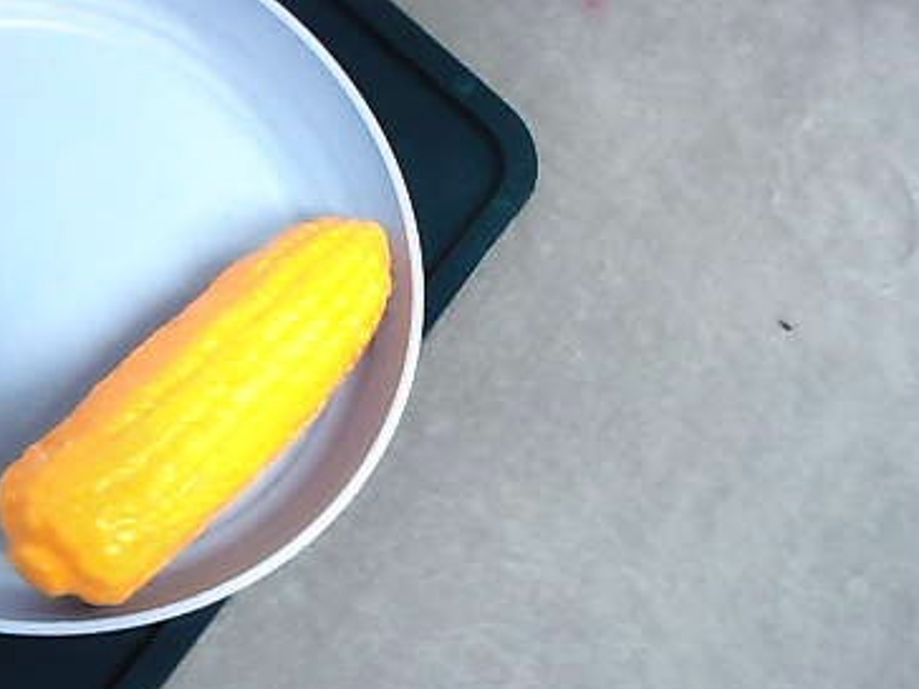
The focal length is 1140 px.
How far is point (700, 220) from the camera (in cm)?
40.2
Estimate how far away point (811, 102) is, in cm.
42.9
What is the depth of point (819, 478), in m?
0.394
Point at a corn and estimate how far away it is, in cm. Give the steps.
Location: (218, 392)
Edge pixels: (24, 573), (385, 238)
Apparent size = √((385 - 24)² + (573 - 238)²) = 492 px
True size ≈ 13.2 cm
Depth = focal length × true size / apparent size = 1140 × 13.2 / 492 = 30.6 cm
